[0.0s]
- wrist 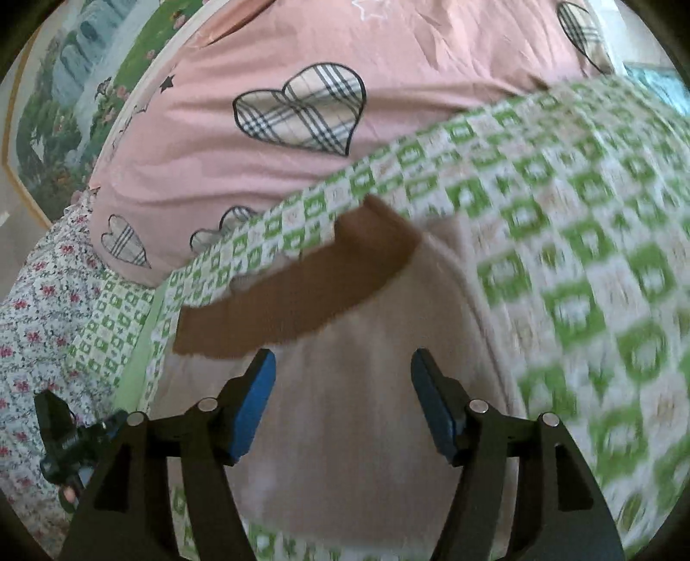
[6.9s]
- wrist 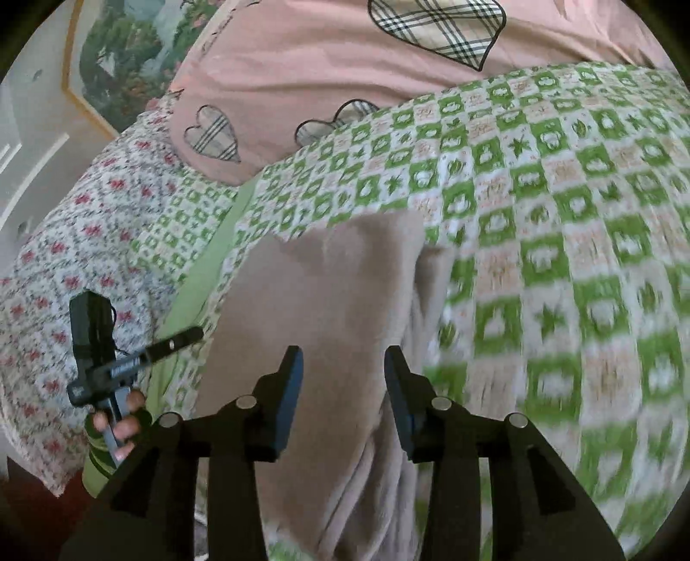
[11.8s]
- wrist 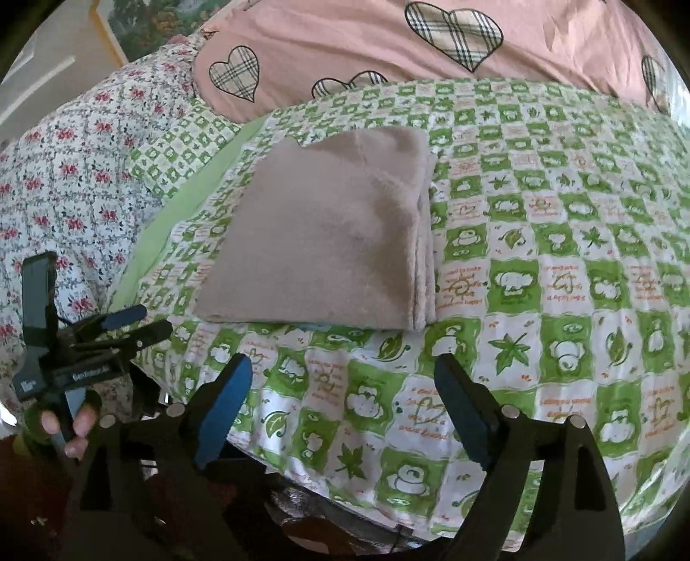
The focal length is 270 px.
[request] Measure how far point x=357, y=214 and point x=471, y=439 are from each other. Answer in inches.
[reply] About 7.6 inches.
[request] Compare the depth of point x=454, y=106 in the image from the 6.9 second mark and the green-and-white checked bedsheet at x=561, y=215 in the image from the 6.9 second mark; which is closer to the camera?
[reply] The green-and-white checked bedsheet at x=561, y=215 in the image from the 6.9 second mark.
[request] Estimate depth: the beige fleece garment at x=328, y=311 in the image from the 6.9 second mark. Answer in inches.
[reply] About 7.9 inches.
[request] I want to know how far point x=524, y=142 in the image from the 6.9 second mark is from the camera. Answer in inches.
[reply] About 8.0 inches.
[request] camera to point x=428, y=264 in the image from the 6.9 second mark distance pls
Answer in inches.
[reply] About 8.7 inches.
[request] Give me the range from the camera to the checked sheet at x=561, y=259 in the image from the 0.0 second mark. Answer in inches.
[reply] About 5.7 inches.
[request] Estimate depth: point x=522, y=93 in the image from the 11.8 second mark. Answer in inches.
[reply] About 12.6 inches.
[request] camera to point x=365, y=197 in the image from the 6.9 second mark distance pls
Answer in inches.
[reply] About 13.3 inches.
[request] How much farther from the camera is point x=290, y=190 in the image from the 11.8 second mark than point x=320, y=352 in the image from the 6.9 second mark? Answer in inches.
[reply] 3.3 inches.
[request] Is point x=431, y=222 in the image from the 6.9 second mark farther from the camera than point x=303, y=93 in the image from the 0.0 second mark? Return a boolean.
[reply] False
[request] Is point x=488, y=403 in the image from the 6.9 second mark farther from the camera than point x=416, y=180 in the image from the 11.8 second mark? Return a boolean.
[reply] False
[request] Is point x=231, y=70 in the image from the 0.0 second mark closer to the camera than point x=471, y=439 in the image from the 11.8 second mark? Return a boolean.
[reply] False
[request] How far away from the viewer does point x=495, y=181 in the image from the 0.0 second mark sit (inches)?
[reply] About 8.4 inches.
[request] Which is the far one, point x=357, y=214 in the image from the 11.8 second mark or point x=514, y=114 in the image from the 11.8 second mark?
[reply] Point x=514, y=114 in the image from the 11.8 second mark.
